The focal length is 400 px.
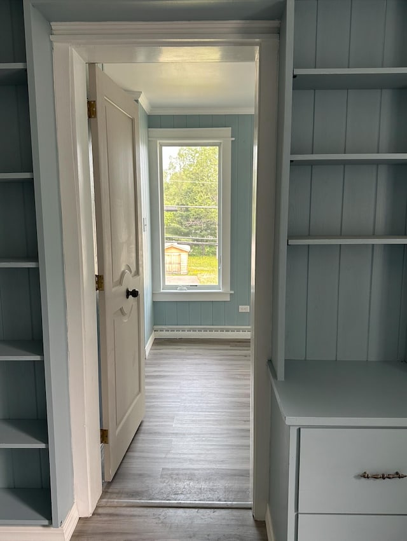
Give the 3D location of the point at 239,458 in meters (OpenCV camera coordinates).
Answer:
(0.23, 1.18, 2.55)

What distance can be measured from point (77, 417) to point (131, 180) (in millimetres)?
1500

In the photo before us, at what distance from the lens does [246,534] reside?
192 centimetres

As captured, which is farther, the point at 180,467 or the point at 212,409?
the point at 212,409

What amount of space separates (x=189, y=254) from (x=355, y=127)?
331 centimetres

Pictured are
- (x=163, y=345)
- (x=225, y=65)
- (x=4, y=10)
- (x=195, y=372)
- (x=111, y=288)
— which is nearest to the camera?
(x=4, y=10)

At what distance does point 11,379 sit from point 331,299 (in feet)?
5.19

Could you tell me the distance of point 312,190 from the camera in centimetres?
180

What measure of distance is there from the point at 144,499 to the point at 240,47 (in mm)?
2288

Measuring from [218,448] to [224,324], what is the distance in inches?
94.1

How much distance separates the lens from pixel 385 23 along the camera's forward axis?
1688mm

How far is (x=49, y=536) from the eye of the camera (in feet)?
6.07

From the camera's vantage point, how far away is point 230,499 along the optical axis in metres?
2.15

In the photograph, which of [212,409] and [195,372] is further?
[195,372]

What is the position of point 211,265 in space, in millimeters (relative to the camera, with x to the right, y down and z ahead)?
(97, -62, 4949)

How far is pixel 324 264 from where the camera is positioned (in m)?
1.84

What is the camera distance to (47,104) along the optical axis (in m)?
1.71

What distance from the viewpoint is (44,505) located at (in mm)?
1899

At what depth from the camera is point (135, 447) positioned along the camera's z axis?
8.82ft

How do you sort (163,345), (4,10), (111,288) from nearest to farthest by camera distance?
1. (4,10)
2. (111,288)
3. (163,345)

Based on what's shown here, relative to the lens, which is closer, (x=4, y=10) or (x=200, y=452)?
(x=4, y=10)

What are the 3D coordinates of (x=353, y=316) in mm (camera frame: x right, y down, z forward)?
(691, 211, 1863)

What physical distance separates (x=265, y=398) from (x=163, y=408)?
59.4 inches
